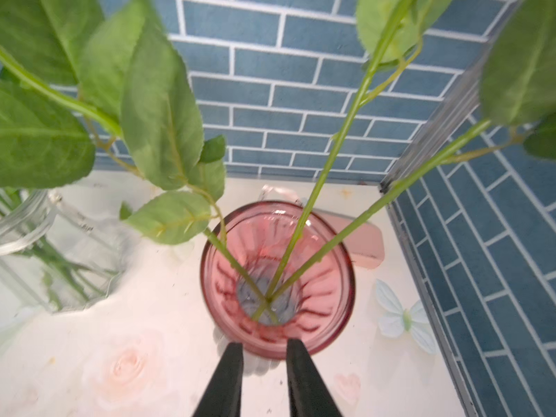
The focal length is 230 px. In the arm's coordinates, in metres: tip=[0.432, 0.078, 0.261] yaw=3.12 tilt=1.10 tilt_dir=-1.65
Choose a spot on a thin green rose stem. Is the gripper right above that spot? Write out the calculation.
Thin green rose stem: at (374, 61)
Spot straight below the gripper: (236, 384)
Offset right in the image: about 0.055 m
Offset up in the image: about 0.121 m
Image right, in the arm's axes = (cos(yaw), sin(yaw)) = (cos(3.12), sin(3.12)) = (-1.000, 0.022)
Image up, in the arm's axes = (-sin(yaw), cos(yaw)) = (-0.022, -1.000)
Move = offset right * image right + offset up * image up = 0.055 * (-1.000, 0.022) + 0.121 * (-0.022, -1.000) = (-0.058, -0.120) m
Target = tip + move = (0.432, 0.078) + (-0.058, -0.120) = (0.374, -0.042) m
Distance to move = sqrt((-0.058)^2 + (-0.120)^2) = 0.133 m
Lined up (within 0.02 m)? 0.133 >= 0.02, so no
